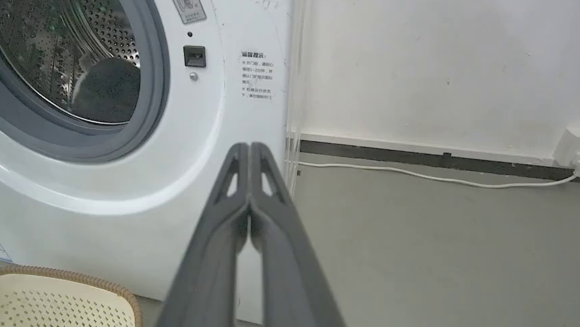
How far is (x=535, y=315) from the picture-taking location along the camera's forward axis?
2.154ft

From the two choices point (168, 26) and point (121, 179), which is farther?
point (121, 179)

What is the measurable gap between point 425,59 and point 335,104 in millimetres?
234

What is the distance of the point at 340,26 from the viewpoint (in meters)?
0.781

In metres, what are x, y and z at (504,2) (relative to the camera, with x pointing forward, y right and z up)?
(0.718, 0.447, 0.337)

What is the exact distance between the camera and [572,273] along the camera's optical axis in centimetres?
72.9

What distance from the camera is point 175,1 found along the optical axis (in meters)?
0.286

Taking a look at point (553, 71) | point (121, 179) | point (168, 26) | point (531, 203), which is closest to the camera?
point (168, 26)

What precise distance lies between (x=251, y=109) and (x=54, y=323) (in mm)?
524

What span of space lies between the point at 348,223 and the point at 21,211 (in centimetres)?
64.9

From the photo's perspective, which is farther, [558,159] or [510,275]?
[558,159]

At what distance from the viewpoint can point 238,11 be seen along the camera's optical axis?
269 mm

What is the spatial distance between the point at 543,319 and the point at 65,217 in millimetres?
834

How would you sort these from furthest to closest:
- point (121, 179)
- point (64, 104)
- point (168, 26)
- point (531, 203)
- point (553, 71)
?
1. point (531, 203)
2. point (553, 71)
3. point (64, 104)
4. point (121, 179)
5. point (168, 26)

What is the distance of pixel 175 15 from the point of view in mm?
295

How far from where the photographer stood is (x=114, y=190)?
45.1cm

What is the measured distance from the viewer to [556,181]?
931 millimetres

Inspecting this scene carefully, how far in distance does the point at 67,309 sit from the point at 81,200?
19.0 cm

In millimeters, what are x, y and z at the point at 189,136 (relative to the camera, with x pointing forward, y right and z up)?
(376, -118, 32)

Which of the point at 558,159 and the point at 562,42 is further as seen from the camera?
the point at 558,159

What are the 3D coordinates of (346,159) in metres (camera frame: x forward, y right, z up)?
(0.975, 0.156, 0.013)

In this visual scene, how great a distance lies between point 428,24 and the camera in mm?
759

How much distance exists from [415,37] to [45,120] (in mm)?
769
